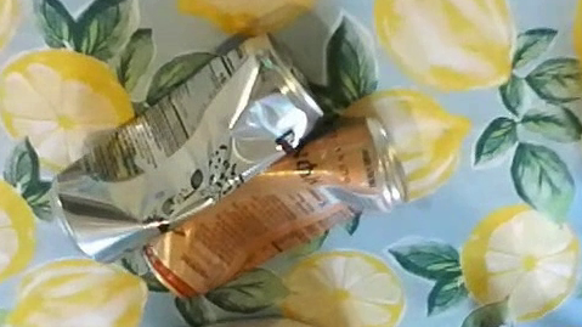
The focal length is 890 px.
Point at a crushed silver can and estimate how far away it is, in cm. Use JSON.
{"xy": [237, 117], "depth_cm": 44.7}
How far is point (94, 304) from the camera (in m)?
0.57
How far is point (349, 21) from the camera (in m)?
0.48
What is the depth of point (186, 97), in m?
0.48
